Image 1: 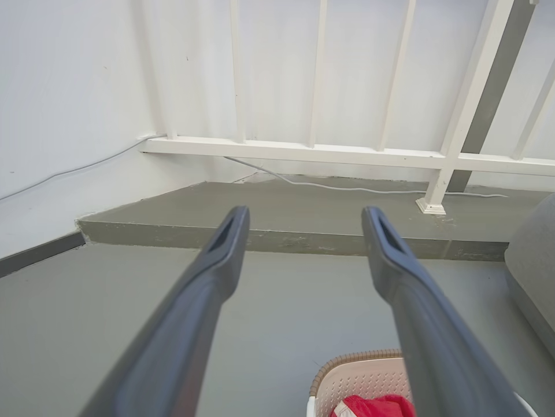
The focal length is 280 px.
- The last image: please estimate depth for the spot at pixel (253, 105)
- Close to 0.961 meters.
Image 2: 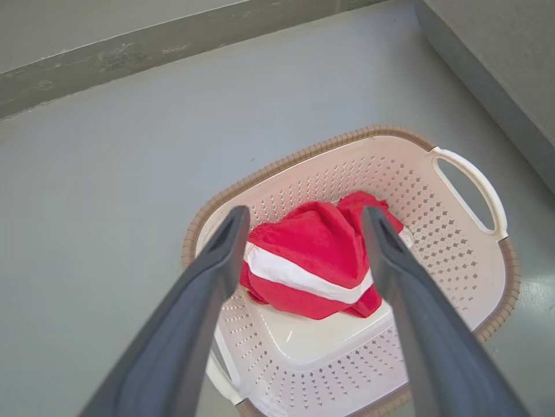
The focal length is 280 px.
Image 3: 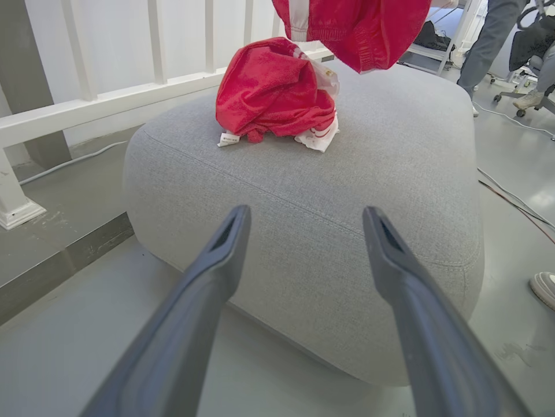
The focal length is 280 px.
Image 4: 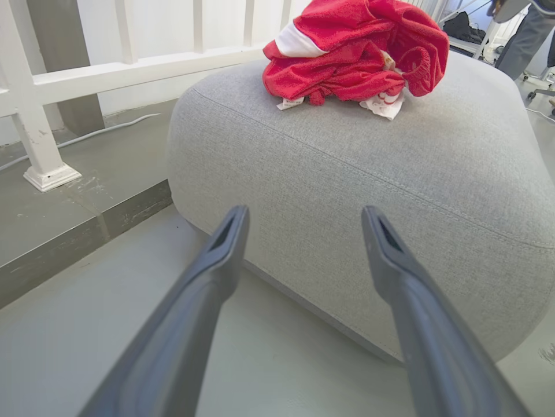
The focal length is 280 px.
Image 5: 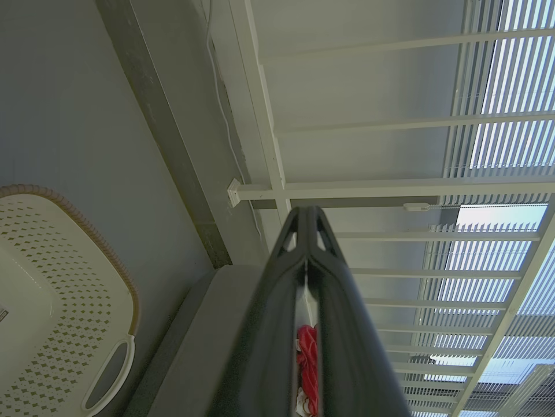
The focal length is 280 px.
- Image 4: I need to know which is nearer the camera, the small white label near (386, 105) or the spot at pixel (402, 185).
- Going with the spot at pixel (402, 185).
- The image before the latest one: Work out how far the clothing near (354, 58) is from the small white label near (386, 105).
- Roughly 0.069 meters in a straight line.
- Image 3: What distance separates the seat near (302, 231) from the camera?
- Roughly 0.334 meters.
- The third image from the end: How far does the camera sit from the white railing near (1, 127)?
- 0.487 meters from the camera.
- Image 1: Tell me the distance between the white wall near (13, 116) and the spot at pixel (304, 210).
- Just about 0.716 meters.
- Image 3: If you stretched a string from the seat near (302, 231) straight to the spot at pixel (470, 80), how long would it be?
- roughly 2.385 meters
